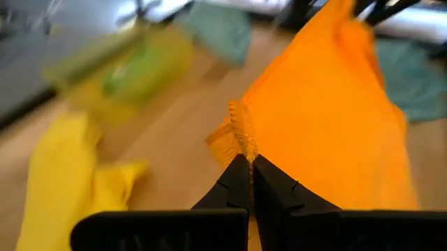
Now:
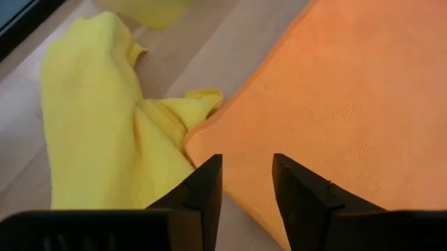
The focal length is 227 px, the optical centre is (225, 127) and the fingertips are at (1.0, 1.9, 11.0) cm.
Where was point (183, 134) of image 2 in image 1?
[122, 193]
